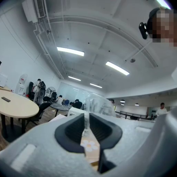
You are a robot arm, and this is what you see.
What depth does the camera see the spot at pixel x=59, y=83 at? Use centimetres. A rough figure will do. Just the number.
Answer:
504
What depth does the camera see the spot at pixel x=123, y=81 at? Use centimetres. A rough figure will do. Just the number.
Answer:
407
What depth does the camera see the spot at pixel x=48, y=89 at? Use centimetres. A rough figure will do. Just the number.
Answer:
360
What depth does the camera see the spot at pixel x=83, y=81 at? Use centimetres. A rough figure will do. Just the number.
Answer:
551
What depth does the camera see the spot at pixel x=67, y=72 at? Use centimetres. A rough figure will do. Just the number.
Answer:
518
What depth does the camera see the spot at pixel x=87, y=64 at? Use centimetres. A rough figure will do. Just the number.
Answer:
354
